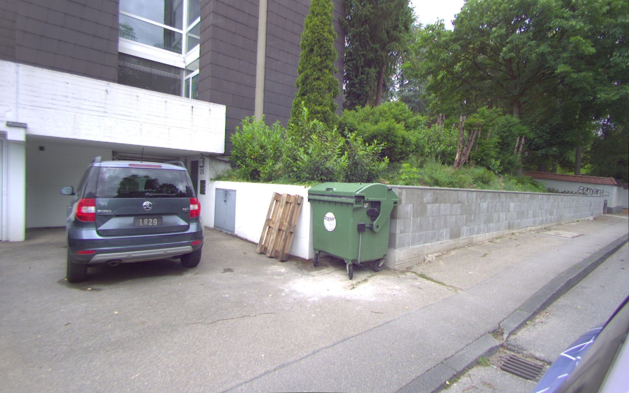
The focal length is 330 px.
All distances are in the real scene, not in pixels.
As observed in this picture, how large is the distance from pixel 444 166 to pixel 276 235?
8.34 meters

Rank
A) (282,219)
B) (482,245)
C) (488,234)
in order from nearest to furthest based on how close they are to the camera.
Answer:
(282,219) → (482,245) → (488,234)

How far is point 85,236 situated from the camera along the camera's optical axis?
405cm

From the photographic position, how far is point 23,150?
6.90 meters

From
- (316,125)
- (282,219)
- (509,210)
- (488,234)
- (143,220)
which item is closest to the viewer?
(143,220)

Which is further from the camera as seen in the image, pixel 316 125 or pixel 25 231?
pixel 25 231

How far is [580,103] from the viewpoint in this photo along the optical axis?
18288 mm

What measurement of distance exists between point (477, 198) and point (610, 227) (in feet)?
28.5

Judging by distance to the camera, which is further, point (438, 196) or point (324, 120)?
point (324, 120)

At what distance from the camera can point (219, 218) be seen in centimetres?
896

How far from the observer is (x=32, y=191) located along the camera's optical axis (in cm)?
834

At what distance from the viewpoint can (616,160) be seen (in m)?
21.8

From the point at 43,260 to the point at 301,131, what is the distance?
515 cm

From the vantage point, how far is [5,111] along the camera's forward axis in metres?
6.30

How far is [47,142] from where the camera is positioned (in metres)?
8.48

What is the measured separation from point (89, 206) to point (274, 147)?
5005 mm

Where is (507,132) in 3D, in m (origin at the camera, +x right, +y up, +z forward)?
(9.24, 2.71, 15.24)

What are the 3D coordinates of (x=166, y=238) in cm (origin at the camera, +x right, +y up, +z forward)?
(-199, -62, 451)

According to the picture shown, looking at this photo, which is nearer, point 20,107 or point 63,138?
point 20,107

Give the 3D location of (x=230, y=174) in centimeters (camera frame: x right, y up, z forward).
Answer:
(-221, 50, 899)

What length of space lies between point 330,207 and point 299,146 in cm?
189

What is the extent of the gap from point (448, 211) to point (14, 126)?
870cm

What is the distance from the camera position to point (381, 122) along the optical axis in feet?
27.6
